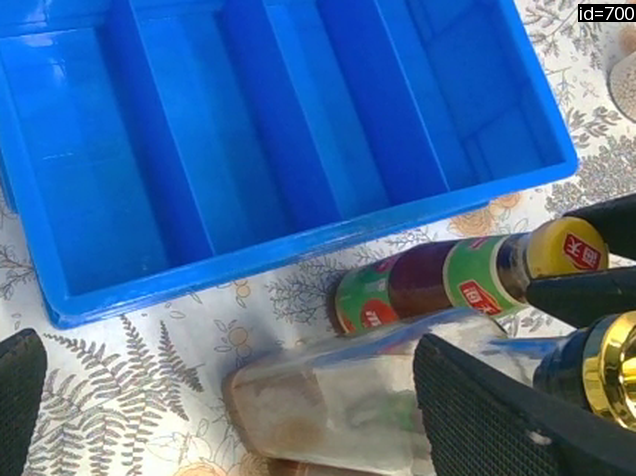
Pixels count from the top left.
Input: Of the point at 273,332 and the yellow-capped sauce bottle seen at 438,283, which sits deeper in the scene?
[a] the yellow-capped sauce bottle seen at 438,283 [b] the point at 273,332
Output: b
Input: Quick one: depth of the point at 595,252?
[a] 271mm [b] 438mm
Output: a
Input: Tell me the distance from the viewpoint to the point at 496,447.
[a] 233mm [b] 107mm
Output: b
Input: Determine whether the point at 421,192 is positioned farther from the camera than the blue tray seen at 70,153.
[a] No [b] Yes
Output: b
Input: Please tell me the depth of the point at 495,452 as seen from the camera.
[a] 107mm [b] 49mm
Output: a
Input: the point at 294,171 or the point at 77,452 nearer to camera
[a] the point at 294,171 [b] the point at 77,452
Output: b
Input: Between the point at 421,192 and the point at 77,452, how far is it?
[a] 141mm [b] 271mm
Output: b
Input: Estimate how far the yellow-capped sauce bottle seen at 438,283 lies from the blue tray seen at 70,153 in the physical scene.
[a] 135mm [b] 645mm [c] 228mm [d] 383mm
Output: c
